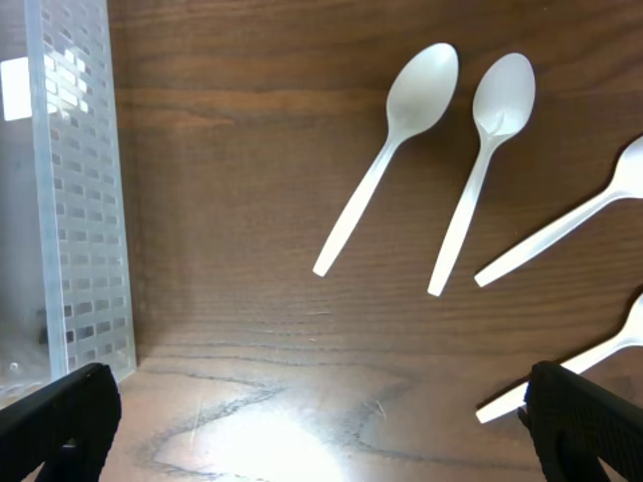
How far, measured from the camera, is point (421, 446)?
280mm

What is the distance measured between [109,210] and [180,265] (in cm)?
5.8

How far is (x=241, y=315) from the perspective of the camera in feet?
0.959

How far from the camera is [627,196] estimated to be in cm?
27.5

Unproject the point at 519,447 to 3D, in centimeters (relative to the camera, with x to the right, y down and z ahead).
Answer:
(12.5, 13.1, 27.6)

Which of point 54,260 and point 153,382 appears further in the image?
point 153,382

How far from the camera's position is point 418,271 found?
11.21 inches

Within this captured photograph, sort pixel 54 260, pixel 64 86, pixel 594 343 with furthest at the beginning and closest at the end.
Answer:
pixel 594 343 → pixel 64 86 → pixel 54 260

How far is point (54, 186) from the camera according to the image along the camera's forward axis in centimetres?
21.4

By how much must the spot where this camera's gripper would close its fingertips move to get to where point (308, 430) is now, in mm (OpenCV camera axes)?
(-7, 90, 191)

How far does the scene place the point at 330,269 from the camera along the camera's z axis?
0.289m

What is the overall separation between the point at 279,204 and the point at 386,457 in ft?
0.589

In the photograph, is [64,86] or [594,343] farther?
[594,343]

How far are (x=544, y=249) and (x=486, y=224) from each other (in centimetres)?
3.9

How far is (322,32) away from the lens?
297mm

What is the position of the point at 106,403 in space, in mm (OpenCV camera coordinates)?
(-46, 35, 91)

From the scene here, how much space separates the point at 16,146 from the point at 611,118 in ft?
1.328

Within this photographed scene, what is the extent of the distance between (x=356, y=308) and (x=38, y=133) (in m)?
0.205

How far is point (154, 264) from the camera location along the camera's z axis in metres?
0.298

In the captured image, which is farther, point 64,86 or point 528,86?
point 528,86

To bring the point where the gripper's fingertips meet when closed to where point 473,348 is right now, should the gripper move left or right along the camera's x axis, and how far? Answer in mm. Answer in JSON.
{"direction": "right", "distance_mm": 99}

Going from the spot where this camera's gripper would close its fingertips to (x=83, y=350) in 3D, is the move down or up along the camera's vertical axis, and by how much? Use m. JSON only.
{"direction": "down", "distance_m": 0.023}

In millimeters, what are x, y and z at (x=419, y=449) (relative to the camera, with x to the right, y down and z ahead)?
(63, 134, 280)

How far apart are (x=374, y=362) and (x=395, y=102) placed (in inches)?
6.70

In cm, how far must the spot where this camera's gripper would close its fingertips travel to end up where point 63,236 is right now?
18.4

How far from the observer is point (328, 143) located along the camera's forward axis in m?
0.293

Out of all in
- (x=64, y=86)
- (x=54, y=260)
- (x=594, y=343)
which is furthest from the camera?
(x=594, y=343)
